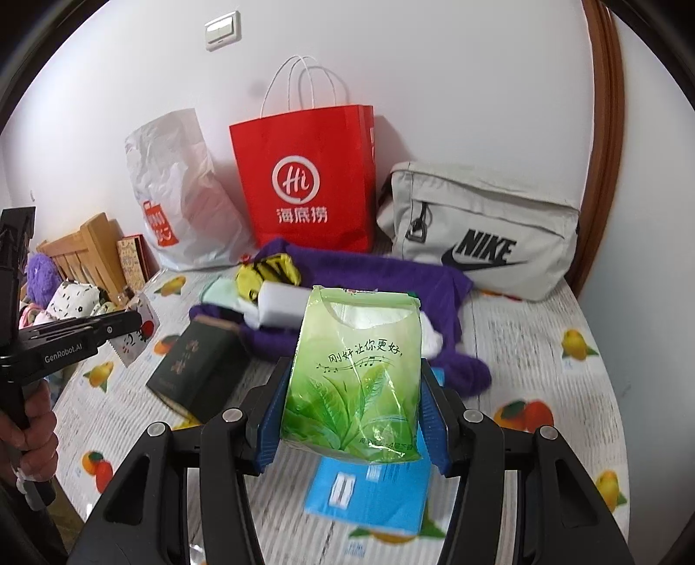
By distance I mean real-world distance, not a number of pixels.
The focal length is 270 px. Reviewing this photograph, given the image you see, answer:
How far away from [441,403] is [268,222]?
1.542ft

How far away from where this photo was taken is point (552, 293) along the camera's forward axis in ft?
1.29

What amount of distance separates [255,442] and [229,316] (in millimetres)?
312

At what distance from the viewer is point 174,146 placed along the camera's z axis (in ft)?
1.06

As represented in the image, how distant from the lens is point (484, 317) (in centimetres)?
36.1

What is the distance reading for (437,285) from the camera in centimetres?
38.1

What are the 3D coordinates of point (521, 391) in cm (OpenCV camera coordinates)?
(20.3, 11.6, 26.2)

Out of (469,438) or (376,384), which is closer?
(469,438)

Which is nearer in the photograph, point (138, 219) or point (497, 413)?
point (497, 413)

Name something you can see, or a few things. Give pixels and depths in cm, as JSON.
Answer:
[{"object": "blue tissue pack", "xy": [369, 496], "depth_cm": 15.3}, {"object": "green tissue pack", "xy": [356, 374], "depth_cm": 10.0}]

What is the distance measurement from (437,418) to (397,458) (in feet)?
0.07

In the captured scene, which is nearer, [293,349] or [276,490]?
[276,490]

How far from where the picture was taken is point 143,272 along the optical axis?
0.73 metres

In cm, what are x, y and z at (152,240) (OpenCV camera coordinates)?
(-43.7, -12.0, 45.4)

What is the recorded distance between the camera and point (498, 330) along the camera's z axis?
340 mm

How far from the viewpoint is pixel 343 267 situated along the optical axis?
44.6cm

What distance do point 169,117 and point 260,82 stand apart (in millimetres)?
206

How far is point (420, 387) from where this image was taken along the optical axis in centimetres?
9.9
